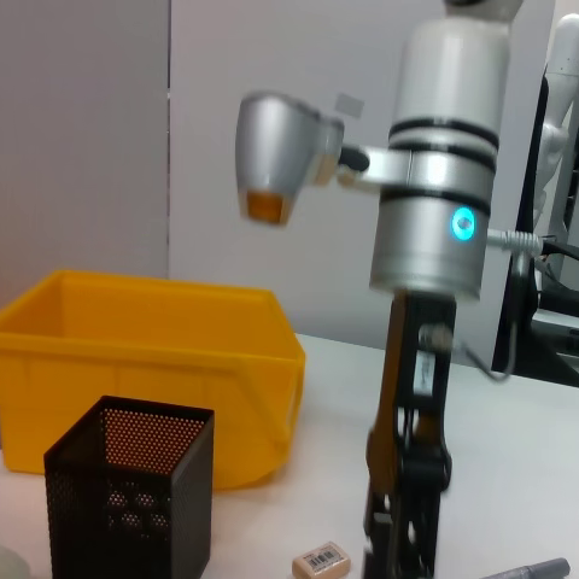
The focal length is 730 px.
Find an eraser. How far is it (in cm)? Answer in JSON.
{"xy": [322, 561], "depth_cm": 47.4}
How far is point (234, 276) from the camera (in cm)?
86.6
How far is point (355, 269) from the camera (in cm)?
85.3
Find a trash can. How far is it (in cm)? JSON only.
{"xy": [153, 363], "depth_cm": 50.5}
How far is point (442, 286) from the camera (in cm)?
38.2
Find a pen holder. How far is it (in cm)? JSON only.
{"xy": [129, 499], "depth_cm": 39.3}
